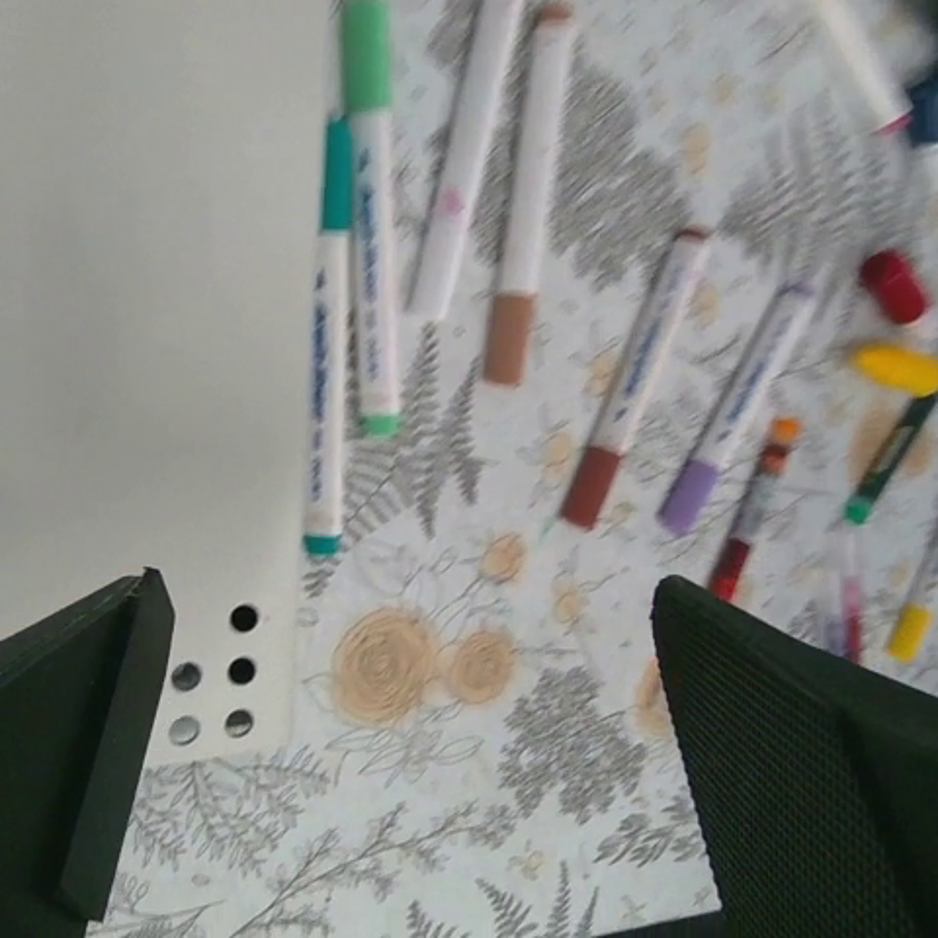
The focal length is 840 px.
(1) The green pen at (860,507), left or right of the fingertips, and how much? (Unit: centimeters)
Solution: 22.0 centimeters right
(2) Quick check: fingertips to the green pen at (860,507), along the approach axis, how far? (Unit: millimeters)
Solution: ~172 millimeters
